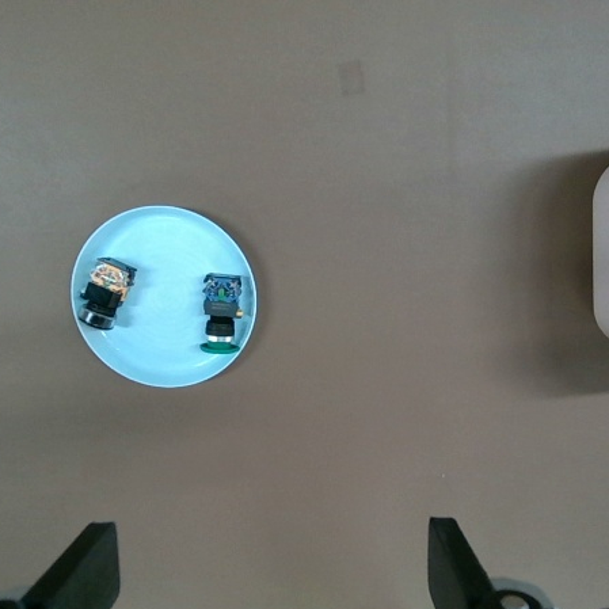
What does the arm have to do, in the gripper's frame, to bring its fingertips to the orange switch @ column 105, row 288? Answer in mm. 190 left, 74 up and 354 forward
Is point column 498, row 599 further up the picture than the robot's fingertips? no
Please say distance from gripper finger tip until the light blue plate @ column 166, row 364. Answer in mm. 419
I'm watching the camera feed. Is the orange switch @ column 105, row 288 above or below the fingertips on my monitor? above
